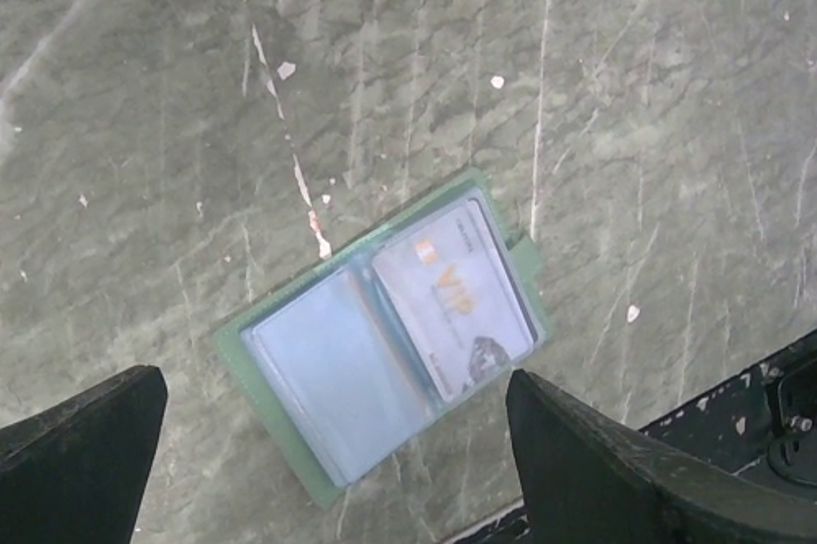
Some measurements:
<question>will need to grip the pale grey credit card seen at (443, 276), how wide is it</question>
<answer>6 cm.</answer>
